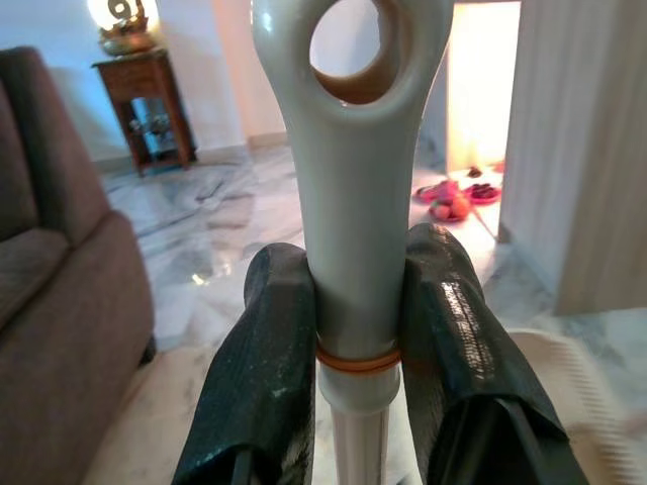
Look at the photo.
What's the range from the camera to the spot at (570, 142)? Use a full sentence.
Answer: The spot at (570, 142) lies at roughly 36.6 inches from the camera.
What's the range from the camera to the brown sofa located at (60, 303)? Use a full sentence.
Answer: The brown sofa located at (60, 303) lies at roughly 31.2 inches from the camera.
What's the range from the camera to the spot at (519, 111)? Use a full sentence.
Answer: The spot at (519, 111) lies at roughly 45.7 inches from the camera.
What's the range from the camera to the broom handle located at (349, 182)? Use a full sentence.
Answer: The broom handle located at (349, 182) lies at roughly 2.7 inches from the camera.
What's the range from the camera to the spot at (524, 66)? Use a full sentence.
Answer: The spot at (524, 66) lies at roughly 43.3 inches from the camera.
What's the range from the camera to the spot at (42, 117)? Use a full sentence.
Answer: The spot at (42, 117) lies at roughly 32.1 inches from the camera.
